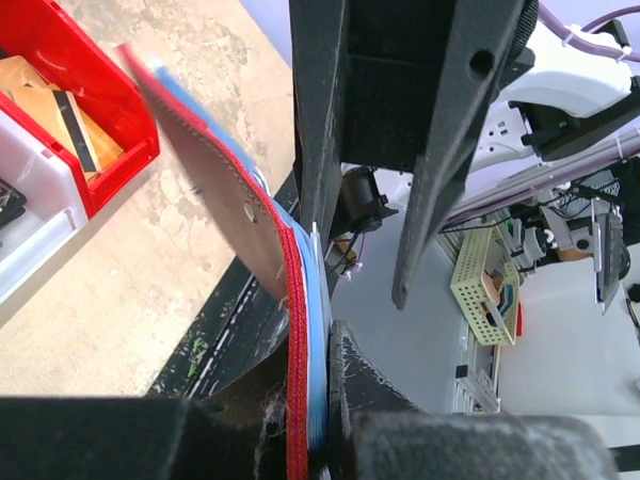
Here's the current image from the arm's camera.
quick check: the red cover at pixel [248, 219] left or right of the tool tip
Confirmed: left.
